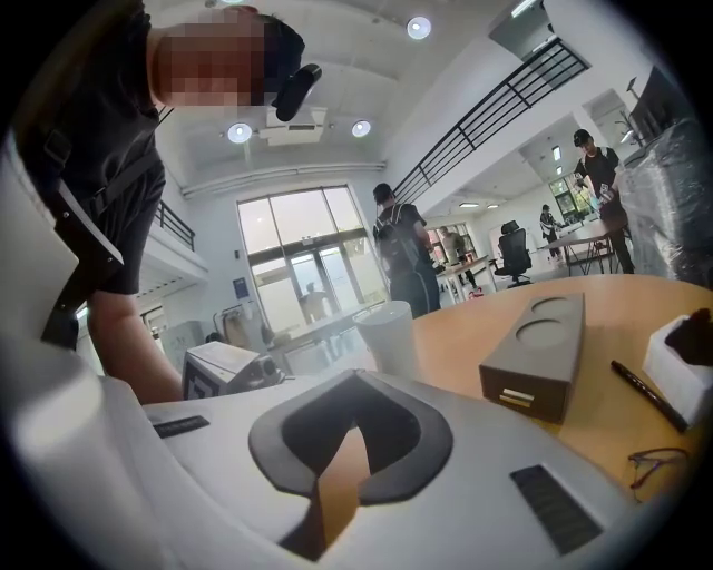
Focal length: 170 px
Q: Distance of point column 487, row 227 from the lens? Tell me briefly.
A: Point column 487, row 227 has a depth from the camera of 8.16 m.
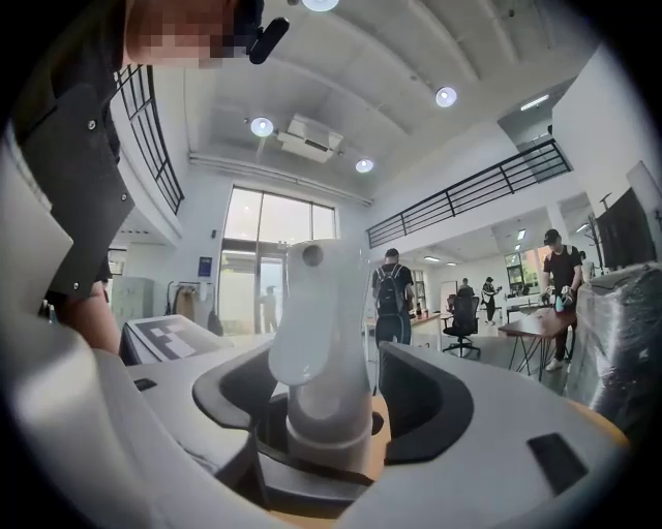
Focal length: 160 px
Q: Distance of point column 199, row 213 from the lens? Tell me briefly.
A: Point column 199, row 213 has a depth from the camera of 4.14 m.
